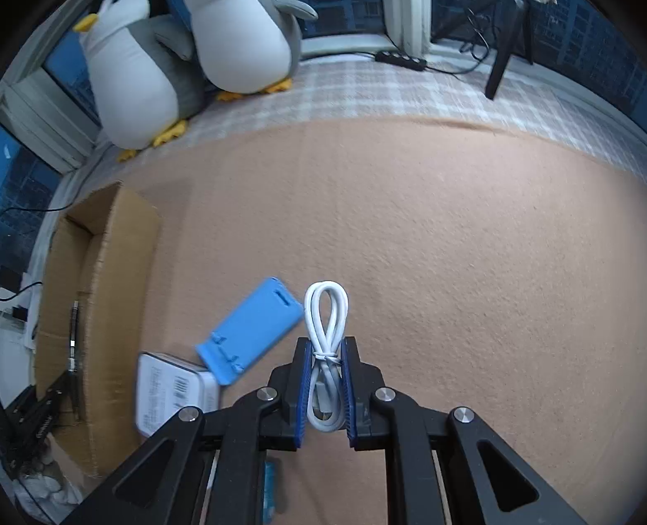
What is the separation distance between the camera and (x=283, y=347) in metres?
0.160

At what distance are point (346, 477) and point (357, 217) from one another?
18.1 cm

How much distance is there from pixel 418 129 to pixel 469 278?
0.144m

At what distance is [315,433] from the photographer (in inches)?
5.36

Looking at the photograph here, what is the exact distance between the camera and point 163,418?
13.1 cm

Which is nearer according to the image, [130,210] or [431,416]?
[431,416]

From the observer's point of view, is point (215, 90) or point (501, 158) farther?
point (215, 90)

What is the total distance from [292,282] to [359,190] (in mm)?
86

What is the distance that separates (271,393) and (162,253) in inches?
7.74

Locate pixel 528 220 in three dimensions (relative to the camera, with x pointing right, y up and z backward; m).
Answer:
(0.165, 0.038, -0.156)

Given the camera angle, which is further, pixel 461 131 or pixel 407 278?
pixel 461 131

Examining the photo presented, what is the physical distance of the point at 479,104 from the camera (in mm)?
210

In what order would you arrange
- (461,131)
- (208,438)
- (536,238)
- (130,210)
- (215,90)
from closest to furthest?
1. (208,438)
2. (536,238)
3. (130,210)
4. (461,131)
5. (215,90)

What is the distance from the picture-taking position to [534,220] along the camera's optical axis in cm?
15.5

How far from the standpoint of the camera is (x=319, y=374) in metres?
0.110

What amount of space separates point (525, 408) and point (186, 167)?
0.383 m

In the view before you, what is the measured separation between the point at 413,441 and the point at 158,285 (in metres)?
0.228

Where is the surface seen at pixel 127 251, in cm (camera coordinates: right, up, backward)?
(-16.5, 1.2, -16.9)

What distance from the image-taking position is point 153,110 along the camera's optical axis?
0.238 meters

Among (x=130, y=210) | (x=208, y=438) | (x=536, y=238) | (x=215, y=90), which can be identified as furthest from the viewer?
(x=215, y=90)

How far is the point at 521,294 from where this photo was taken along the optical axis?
14.0 centimetres

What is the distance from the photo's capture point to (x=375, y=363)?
0.480 ft

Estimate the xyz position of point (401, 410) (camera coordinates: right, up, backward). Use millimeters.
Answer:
(24, -45, -66)
